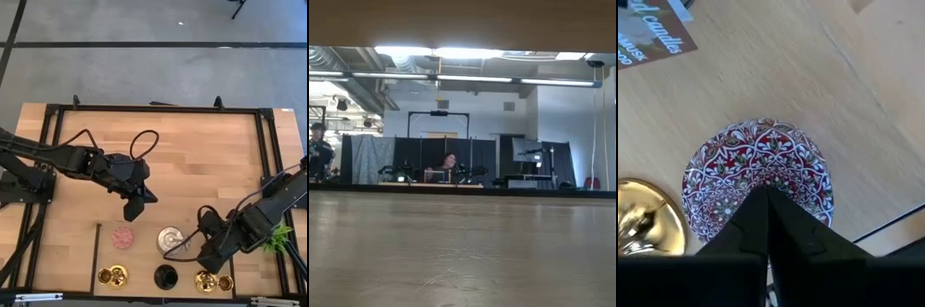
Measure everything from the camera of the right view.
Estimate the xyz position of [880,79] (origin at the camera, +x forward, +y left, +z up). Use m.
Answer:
(0.260, -0.098, 0.067)

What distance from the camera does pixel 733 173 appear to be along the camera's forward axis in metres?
0.101

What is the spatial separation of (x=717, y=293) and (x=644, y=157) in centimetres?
12.3

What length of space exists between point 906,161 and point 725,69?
91 mm

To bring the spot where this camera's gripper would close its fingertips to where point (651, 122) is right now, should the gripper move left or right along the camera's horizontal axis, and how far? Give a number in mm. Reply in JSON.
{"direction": "left", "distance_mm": 60}

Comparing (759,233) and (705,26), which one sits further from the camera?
(705,26)

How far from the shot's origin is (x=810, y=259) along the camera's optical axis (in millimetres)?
60

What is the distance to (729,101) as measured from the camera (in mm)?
128

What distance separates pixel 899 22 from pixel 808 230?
23.9 centimetres

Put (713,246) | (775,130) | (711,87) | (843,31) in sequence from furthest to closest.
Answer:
(843,31), (711,87), (775,130), (713,246)

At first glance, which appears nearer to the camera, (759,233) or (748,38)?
(759,233)

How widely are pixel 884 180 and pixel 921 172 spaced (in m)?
0.016

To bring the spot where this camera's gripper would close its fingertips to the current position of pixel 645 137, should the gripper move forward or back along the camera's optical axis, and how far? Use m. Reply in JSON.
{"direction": "forward", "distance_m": 0.027}

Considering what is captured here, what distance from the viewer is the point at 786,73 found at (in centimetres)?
12.3

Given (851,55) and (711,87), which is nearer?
(711,87)

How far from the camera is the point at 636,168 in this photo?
142mm

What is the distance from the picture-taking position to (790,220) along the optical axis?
0.254 feet

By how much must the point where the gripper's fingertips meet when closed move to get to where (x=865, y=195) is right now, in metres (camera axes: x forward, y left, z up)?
(0.025, -0.045, -0.002)

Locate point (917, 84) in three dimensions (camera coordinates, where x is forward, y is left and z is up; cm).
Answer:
(25.8, -12.9, 6.1)

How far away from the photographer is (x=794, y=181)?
10.2 cm

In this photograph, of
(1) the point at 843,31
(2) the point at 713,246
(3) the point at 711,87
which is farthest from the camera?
(1) the point at 843,31

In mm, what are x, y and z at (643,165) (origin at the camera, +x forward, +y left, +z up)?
(141, 68, -7)

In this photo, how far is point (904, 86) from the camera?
259 mm

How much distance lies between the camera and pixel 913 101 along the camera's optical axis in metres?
0.262

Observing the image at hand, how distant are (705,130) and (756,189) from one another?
0.154ft

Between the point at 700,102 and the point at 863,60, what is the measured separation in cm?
18.2

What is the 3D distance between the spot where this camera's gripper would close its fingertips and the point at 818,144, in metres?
0.037
